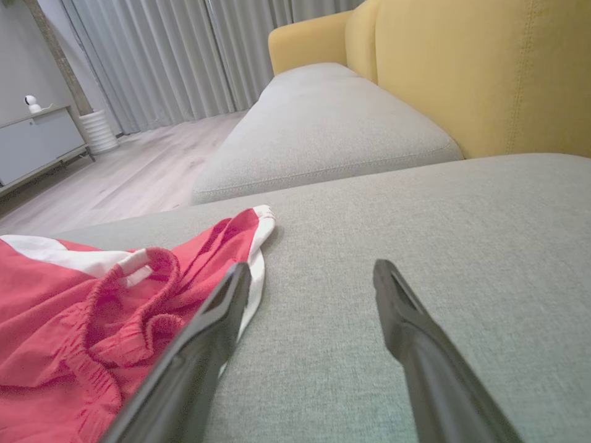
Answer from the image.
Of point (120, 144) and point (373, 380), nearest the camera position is point (373, 380).
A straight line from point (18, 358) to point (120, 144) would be 3.712 m long.
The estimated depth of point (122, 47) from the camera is 3.386 m.
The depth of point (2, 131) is 2.001 m.
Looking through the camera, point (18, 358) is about 0.179 m away.
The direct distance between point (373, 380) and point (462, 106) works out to 0.598 m.
